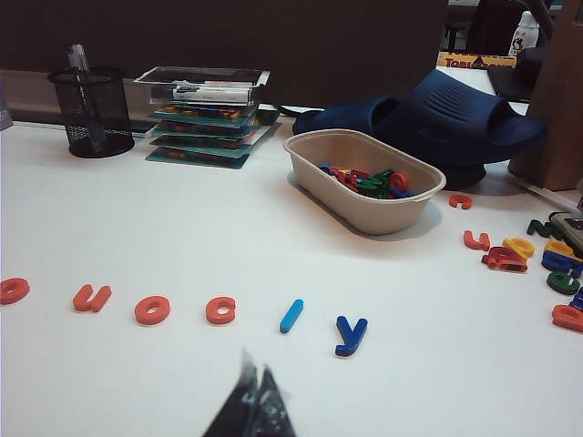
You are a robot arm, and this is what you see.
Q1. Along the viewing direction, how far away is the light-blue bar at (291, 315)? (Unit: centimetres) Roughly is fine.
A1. ~31 cm.

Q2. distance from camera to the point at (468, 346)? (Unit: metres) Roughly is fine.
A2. ~0.29 m.

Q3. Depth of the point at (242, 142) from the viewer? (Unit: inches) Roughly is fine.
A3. ~22 in.

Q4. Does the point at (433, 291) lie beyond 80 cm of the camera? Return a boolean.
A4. False

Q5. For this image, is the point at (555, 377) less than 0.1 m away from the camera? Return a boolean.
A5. False

